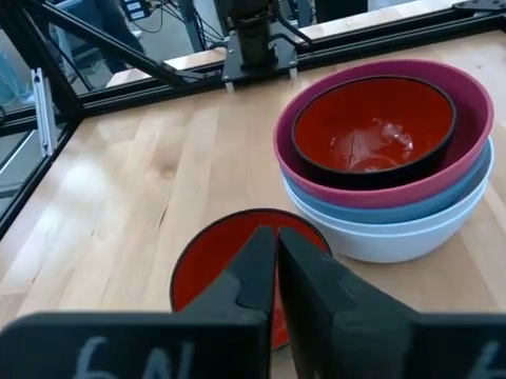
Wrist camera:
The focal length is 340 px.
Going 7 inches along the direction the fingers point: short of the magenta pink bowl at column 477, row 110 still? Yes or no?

No.

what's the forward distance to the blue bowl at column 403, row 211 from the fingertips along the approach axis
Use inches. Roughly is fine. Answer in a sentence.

In the pointing direction, the distance still to close between the jaws and the blue bowl at column 403, row 211 is 4 inches.

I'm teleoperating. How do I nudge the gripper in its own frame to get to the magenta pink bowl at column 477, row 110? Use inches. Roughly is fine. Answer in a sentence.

The TCP reaches the magenta pink bowl at column 477, row 110 after a tool-frame translation of 6 inches to the right, 1 inch up and 5 inches forward.

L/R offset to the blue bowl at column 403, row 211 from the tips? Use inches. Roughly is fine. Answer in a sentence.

With respect to the gripper tips, the lateral displacement of the blue bowl at column 403, row 211 is 4 inches to the right.

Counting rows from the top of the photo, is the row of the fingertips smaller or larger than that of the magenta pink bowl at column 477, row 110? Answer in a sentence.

The row number is larger for the fingertips.

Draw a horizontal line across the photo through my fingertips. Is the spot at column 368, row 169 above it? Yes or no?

Yes.

